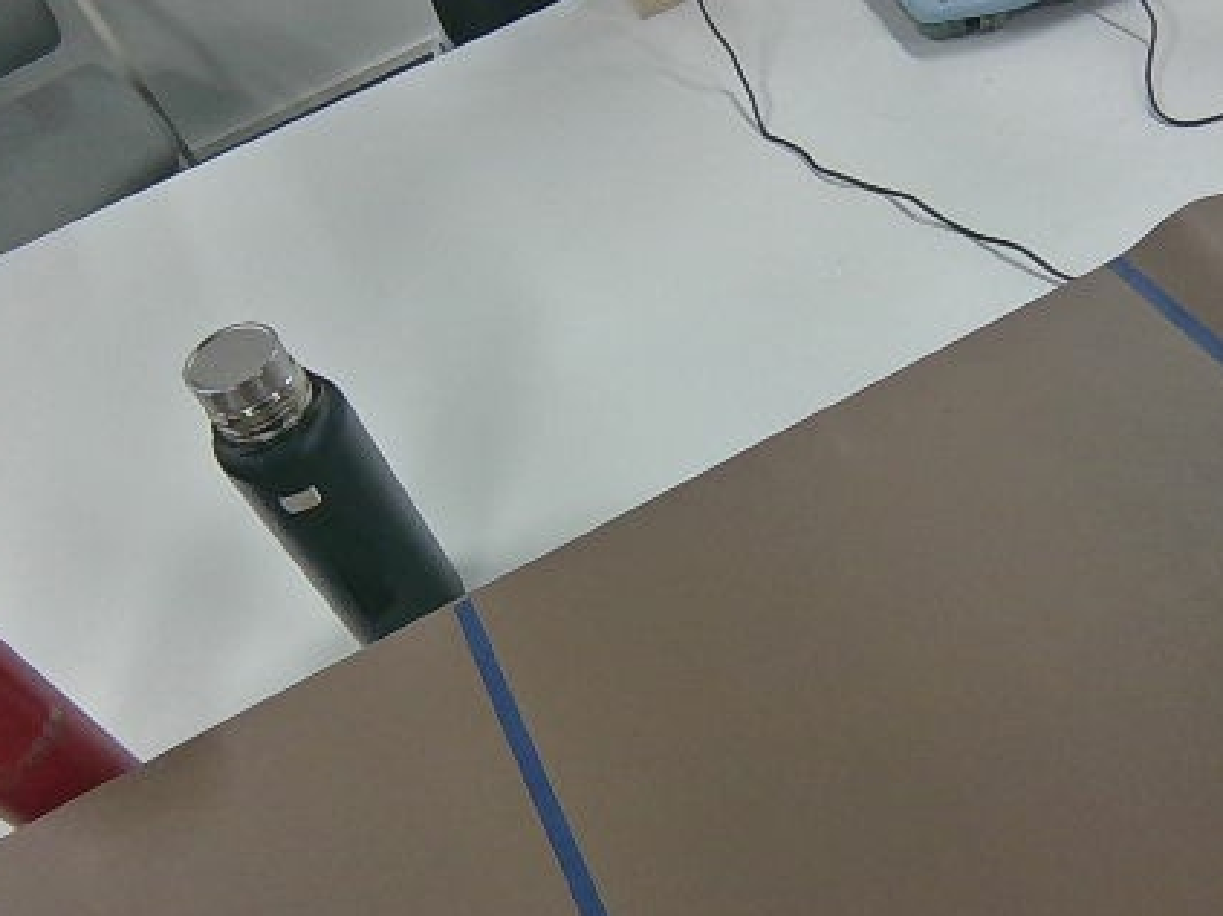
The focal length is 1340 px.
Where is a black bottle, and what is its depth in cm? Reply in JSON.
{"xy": [296, 446], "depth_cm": 65.8}
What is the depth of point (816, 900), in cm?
55.0
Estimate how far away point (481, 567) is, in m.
0.832
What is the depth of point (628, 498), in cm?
84.4
